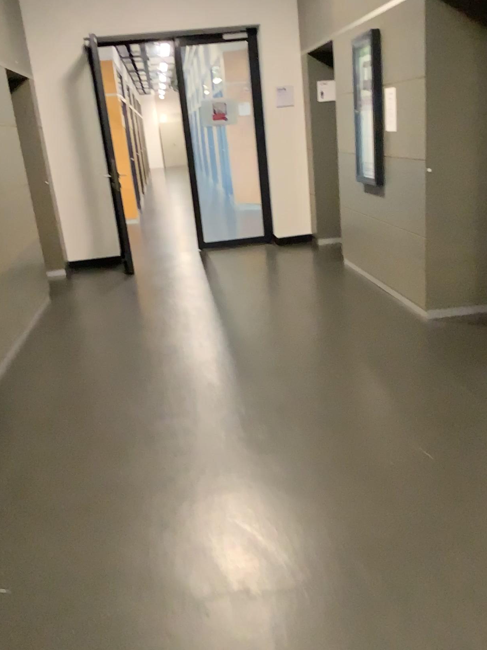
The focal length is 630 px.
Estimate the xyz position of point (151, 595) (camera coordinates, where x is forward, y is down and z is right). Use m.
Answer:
(2.07, 0.88, -0.30)

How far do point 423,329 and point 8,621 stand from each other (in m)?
3.20

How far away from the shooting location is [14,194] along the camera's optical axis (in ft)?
16.1

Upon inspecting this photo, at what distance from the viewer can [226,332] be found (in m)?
4.64

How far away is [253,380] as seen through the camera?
3.76 m

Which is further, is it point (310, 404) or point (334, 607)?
point (310, 404)

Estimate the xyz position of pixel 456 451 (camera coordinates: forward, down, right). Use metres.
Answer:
(2.74, 0.55, 0.93)

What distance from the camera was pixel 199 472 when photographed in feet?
9.17

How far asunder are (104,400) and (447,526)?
2.15 metres

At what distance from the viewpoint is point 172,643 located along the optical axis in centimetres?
187

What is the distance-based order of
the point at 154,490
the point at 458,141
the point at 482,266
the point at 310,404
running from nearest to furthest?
the point at 154,490, the point at 310,404, the point at 458,141, the point at 482,266

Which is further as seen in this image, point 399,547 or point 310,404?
point 310,404

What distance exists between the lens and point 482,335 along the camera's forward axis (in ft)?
13.7

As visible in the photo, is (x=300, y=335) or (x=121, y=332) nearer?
(x=300, y=335)

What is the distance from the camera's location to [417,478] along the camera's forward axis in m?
2.56

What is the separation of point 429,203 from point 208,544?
9.34ft

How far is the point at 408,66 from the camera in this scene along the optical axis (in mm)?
4221

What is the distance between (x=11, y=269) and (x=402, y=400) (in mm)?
2985

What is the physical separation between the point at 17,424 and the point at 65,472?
727 mm

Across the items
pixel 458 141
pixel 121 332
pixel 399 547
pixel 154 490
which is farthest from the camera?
pixel 121 332

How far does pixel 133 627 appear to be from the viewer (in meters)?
1.94

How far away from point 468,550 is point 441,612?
32 centimetres

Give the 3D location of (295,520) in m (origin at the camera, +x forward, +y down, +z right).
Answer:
(2.37, 0.74, 0.19)
